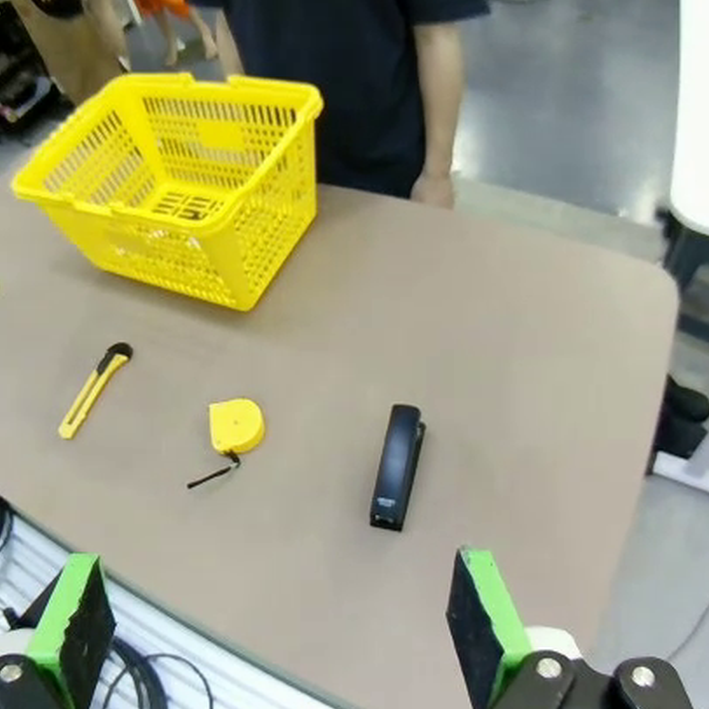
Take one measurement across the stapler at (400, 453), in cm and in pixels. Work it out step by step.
Real size ≈ 11.8 cm
Opposite edges: (385, 527), (411, 406)
Size in the image = √((411 − 385)² + (527 − 406)²) = 124 px
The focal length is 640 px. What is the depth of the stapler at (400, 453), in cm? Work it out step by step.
Depth = focal length × real size ÷ size in the image = 640 × 11.8 ÷ 124 = 60.9 cm
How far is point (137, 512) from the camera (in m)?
0.67
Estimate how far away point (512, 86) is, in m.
2.40
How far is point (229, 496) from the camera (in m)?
0.66
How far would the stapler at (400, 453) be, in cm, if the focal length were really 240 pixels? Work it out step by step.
Depth = focal length × real size ÷ size in the image = 240 × 11.8 ÷ 124 = 22.8 cm
